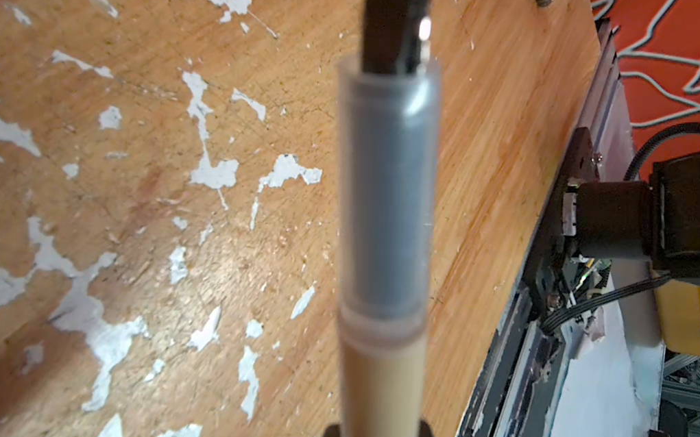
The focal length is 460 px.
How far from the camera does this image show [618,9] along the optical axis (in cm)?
55.8

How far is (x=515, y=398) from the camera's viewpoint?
1.097ft

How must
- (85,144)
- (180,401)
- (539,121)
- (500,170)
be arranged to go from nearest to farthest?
1. (85,144)
2. (180,401)
3. (500,170)
4. (539,121)

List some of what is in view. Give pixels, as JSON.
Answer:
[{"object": "beige pen", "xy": [387, 209]}]

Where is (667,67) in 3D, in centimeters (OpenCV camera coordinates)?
(41.4, -18.5, 57.3)

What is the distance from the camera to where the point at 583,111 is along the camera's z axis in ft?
1.518

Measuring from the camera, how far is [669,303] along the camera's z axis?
71.9 centimetres

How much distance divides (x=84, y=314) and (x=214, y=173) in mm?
53

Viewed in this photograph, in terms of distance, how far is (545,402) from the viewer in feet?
1.215

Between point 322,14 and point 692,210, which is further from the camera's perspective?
point 692,210

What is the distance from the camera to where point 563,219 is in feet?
1.267

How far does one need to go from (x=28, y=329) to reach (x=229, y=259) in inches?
2.24

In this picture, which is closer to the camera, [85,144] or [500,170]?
[85,144]

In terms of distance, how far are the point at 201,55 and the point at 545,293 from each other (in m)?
0.309

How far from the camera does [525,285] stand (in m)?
0.349

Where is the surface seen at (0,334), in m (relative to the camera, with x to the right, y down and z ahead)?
(-0.081, 0.025, 0.113)

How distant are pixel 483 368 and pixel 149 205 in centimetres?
23.6

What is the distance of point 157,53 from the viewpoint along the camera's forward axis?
0.138 m
